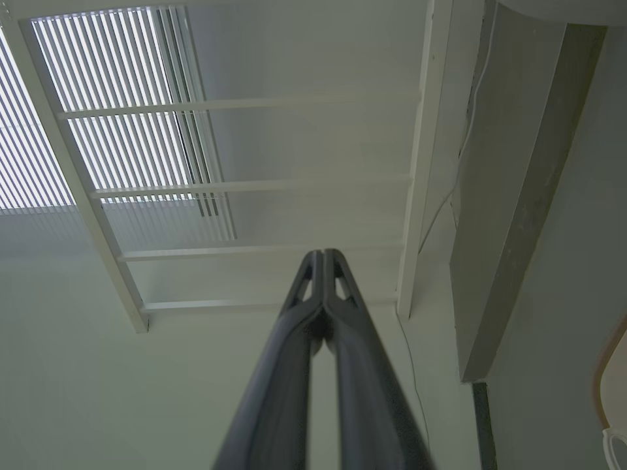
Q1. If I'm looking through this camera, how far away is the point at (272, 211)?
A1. 105.7 centimeters

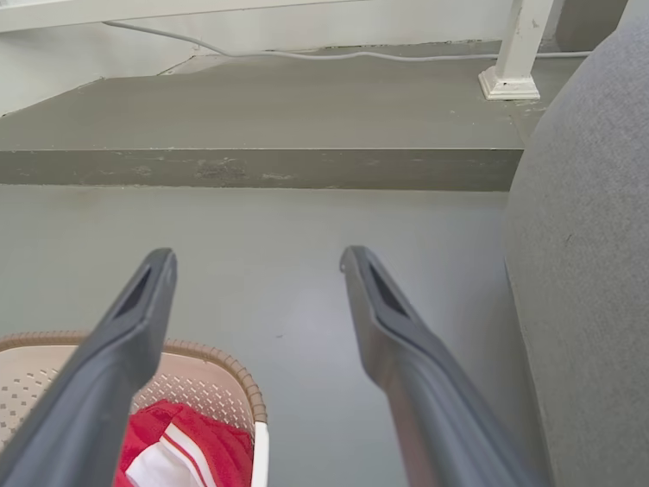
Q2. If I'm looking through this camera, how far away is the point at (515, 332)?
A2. 49.6 centimeters

